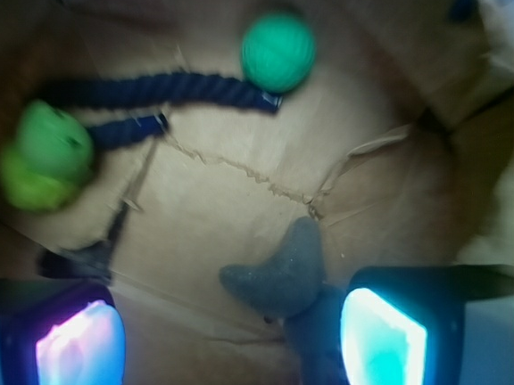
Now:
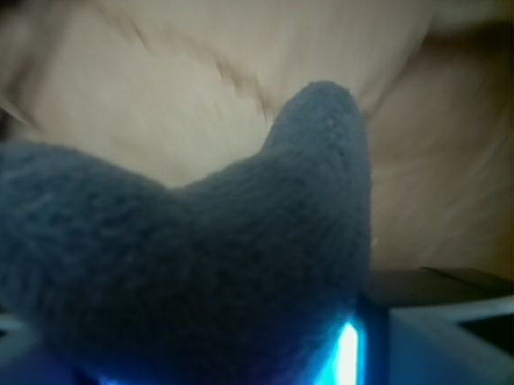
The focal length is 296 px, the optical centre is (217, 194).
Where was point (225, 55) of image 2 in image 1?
[245, 159]
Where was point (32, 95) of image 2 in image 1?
[142, 193]
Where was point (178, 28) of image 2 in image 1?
[218, 148]
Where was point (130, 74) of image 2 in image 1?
[196, 175]
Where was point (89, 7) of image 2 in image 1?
[169, 143]
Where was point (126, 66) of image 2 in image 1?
[193, 171]
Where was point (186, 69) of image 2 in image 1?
[225, 169]
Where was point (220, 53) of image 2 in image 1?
[243, 157]
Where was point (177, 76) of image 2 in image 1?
[221, 173]
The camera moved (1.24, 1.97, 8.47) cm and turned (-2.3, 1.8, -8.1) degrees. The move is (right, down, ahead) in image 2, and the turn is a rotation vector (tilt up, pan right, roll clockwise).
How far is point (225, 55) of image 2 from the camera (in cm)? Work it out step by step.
Same point in image 1: (245, 159)
Lens distortion: small
Without the rotation = (245, 159) rotated by (2.3, -1.8, 8.1) degrees = (241, 151)
Parallax in y = 151 - 55 = 96 px
Pixels from centre = 151 - 194 = -43 px
Depth = (focal length · move down - pixels from centre · move ahead) / parallax = (296 · 1.97 - (-43) · 8.47) / 96 = (583.12 - (-364.21)) / 96 = 947.33 / 96 = 9.9 cm
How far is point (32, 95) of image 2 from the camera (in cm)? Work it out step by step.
Same point in image 1: (142, 193)
Lens distortion: too large to triangulate
Depth ≈ 9.8 cm
